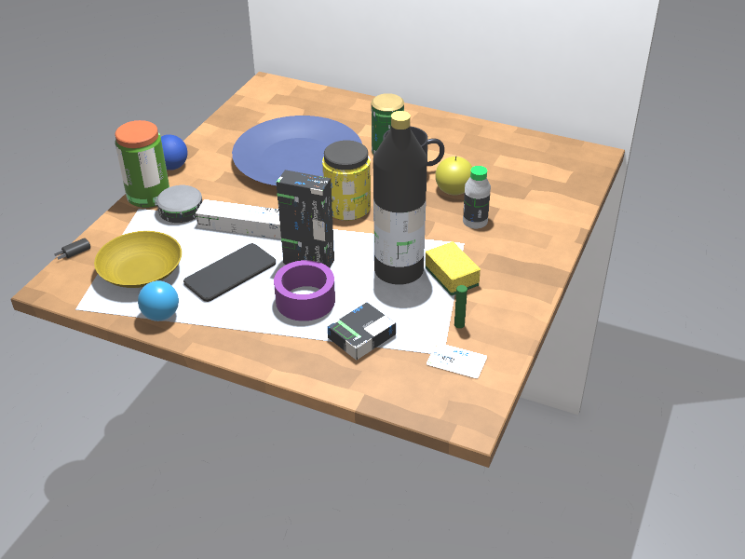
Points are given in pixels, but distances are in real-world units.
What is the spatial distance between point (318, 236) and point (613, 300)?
1469mm

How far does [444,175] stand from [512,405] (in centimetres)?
54.6

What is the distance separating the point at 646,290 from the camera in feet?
9.502

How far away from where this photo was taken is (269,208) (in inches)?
70.38

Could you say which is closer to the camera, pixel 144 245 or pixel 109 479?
pixel 144 245

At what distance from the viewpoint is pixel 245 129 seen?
206.8 centimetres

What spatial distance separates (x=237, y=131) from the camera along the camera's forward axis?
206.0cm

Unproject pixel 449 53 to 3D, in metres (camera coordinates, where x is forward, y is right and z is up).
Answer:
(2.026, 0.162, 0.477)

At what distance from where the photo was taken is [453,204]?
1851mm

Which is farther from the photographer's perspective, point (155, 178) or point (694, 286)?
point (694, 286)

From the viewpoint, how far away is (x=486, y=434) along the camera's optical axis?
4.633ft

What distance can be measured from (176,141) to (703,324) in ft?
5.431

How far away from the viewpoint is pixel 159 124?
365.1cm

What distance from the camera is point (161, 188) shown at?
1.835 m

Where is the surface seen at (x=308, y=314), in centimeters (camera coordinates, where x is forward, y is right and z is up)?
(159.3, -10.6, -5.8)

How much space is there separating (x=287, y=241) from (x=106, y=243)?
32.8cm

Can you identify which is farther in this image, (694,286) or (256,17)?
(694,286)
